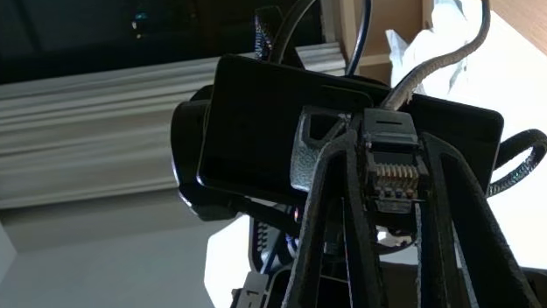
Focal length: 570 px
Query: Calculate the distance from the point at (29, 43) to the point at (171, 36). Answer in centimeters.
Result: 65.6
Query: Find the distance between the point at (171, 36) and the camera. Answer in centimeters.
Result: 278.9
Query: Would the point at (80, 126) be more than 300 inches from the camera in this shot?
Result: no
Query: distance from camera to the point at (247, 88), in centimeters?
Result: 22.7
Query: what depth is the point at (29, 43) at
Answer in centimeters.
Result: 280.5
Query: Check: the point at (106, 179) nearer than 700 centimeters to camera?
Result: yes
